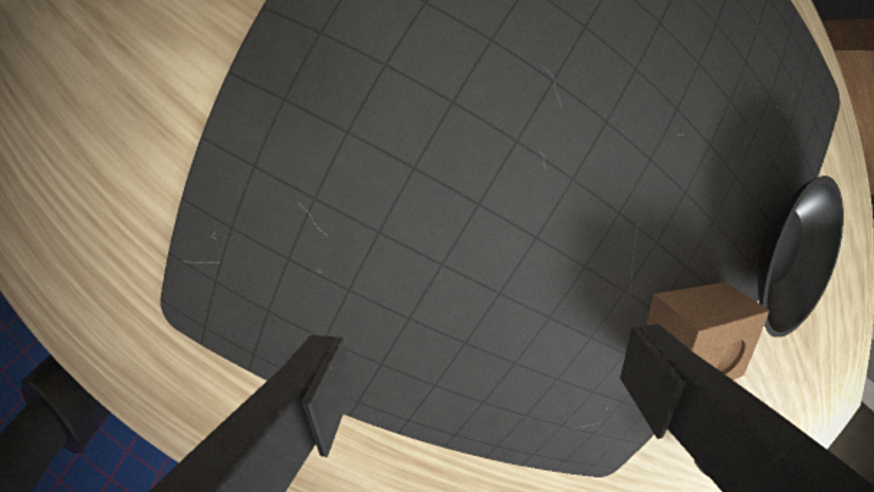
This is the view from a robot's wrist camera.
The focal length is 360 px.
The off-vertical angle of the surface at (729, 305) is 0 degrees.
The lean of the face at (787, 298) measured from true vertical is 48 degrees.
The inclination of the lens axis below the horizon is 70 degrees.
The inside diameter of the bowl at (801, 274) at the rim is 0.10 m.
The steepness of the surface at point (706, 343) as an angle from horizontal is 0 degrees.
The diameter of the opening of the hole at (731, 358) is 0.02 m.
